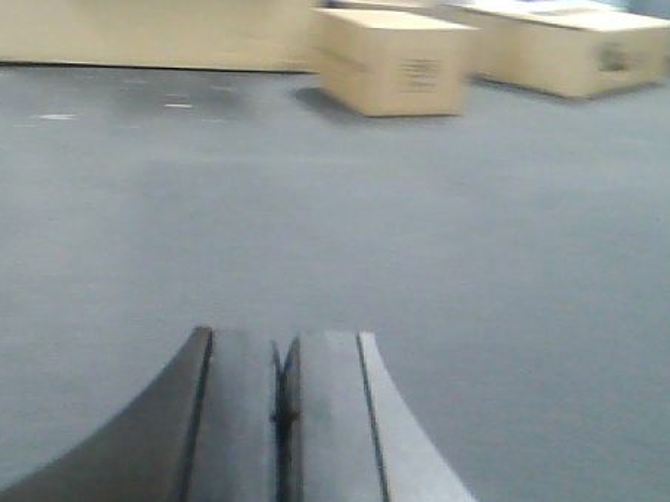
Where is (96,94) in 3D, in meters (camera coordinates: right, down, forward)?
(-0.266, -0.175, 0.784)

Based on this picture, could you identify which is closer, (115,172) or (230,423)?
(230,423)

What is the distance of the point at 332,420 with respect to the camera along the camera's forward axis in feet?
0.316

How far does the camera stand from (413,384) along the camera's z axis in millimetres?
359

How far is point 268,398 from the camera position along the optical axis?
0.331 feet

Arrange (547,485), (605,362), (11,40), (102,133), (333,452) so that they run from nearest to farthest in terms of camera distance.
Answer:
(333,452) → (547,485) → (605,362) → (102,133) → (11,40)

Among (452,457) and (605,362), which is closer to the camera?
(452,457)

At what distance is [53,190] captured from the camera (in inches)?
20.85

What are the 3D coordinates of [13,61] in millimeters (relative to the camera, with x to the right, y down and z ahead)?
(-399, -237, 866)

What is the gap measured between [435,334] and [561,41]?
0.667 metres

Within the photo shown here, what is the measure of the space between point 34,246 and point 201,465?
404 mm

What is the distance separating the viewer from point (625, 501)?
1.000 ft

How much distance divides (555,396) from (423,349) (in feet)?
0.220

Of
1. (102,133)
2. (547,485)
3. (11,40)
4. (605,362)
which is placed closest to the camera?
(547,485)

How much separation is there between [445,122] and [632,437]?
0.504m

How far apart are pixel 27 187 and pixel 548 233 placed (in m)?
0.390

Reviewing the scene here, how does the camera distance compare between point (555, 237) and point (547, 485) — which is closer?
point (547, 485)

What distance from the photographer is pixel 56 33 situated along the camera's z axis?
866 millimetres

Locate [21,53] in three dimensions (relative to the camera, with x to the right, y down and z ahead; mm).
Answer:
(-389, -246, 864)

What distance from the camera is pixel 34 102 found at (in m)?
0.734

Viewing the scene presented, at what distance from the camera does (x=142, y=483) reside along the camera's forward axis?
3.05 inches

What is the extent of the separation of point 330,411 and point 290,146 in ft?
1.958

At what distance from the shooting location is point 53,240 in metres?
0.456
